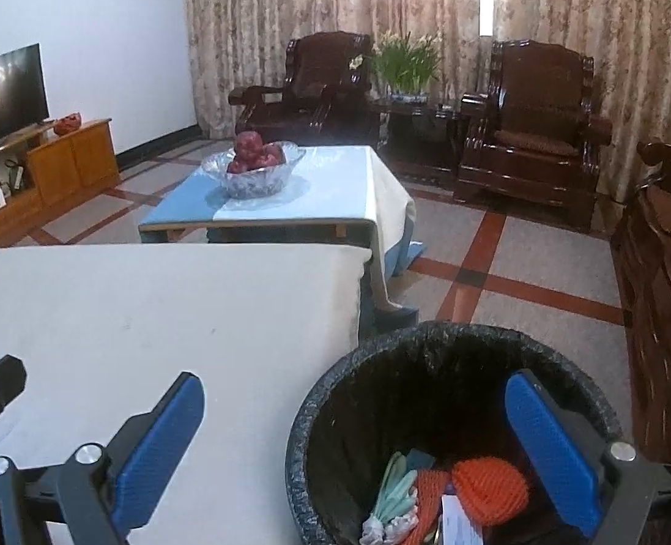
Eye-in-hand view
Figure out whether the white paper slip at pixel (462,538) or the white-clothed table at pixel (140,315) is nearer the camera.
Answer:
The white paper slip
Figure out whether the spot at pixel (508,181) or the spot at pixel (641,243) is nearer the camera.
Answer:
The spot at pixel (641,243)
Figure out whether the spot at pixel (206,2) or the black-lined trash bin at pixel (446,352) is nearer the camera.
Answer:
The black-lined trash bin at pixel (446,352)
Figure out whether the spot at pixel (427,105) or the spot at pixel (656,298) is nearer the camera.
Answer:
The spot at pixel (656,298)
